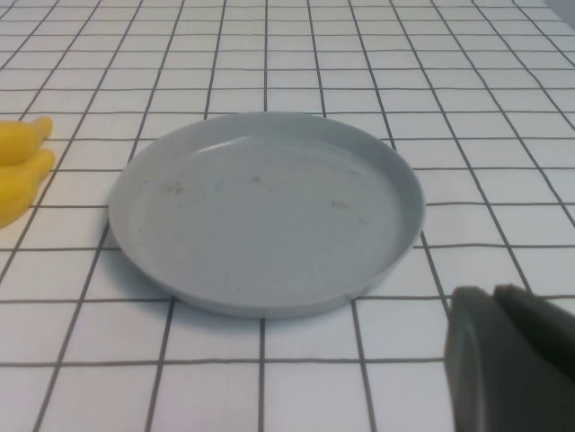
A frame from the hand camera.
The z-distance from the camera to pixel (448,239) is 34.2 centimetres.
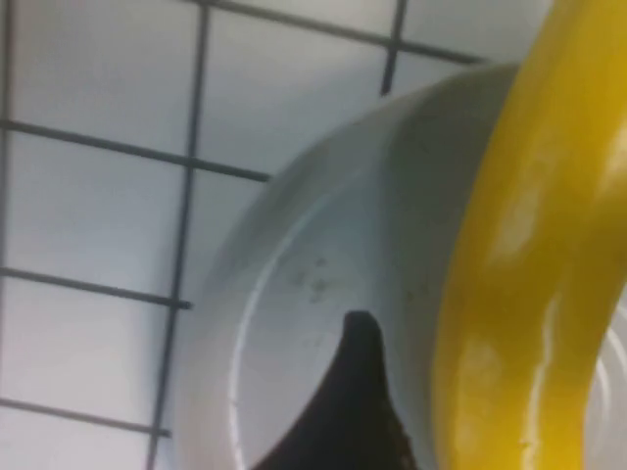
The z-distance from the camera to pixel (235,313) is 17.0 centimetres.
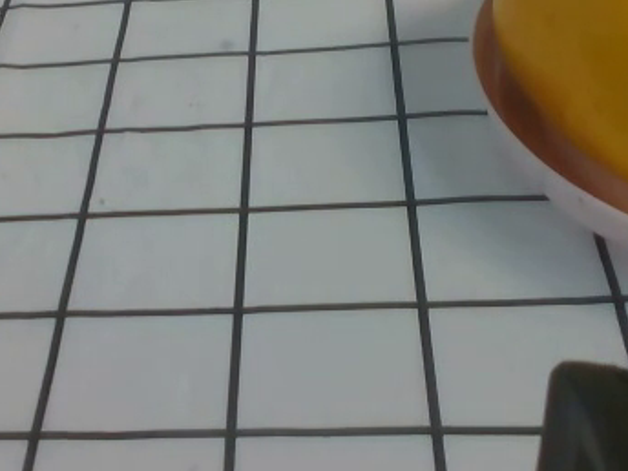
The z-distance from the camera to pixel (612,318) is 28.5 centimetres.
